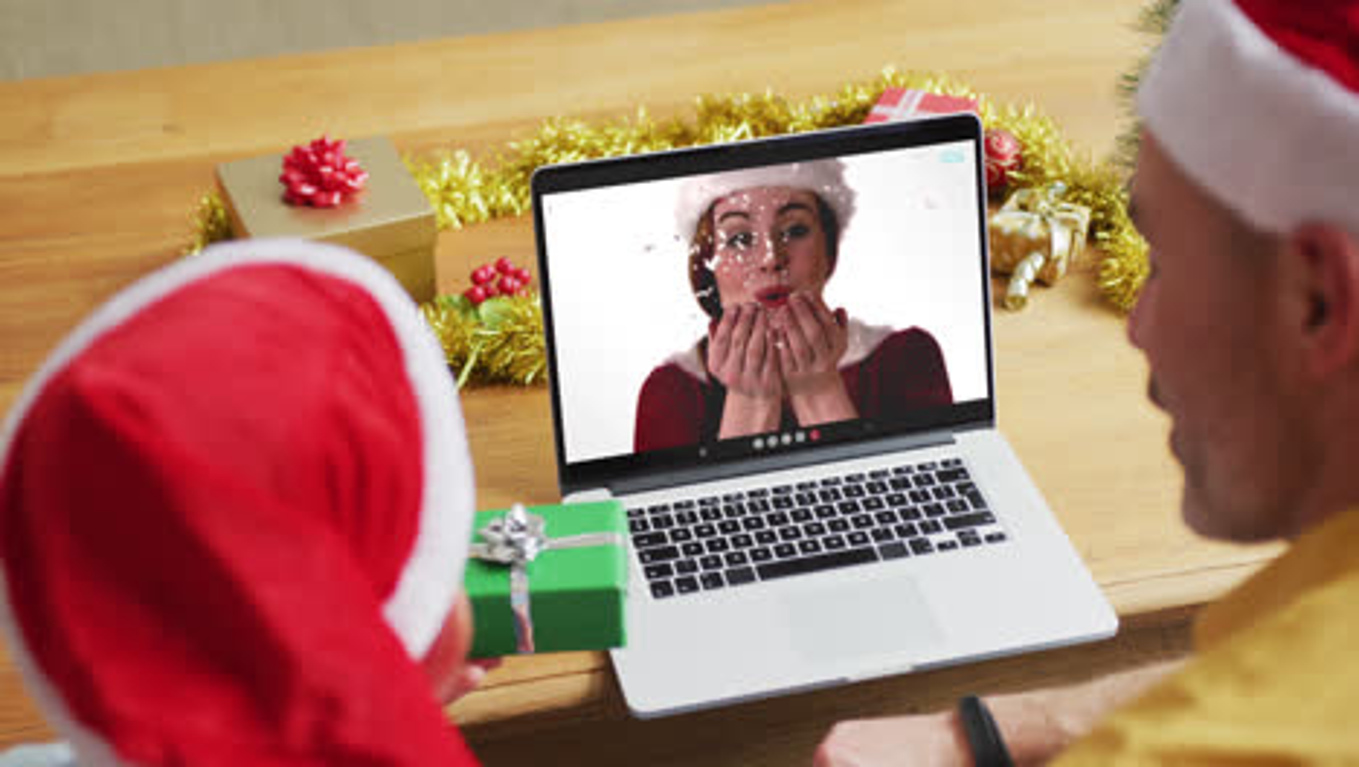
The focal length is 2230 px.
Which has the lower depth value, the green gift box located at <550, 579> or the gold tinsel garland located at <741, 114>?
green gift box
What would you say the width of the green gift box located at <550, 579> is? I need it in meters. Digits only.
0.11
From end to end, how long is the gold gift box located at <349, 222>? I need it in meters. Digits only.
0.19
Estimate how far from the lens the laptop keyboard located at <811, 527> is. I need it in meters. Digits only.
1.68
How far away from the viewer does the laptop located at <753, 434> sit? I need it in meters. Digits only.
1.72
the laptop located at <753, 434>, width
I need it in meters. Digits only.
0.34
